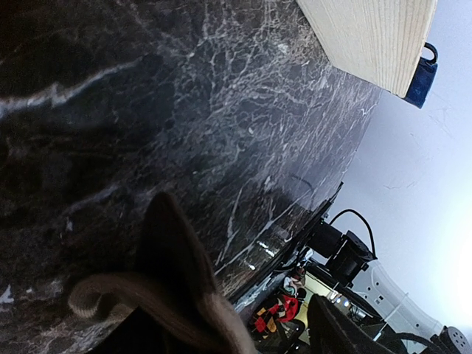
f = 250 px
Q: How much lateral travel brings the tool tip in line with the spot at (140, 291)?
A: 1.3 inches to the left
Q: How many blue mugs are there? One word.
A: One
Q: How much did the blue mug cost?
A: The photo can't show what the blue mug cost.
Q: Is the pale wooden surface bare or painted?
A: It looks like bare wood with its grain showing.
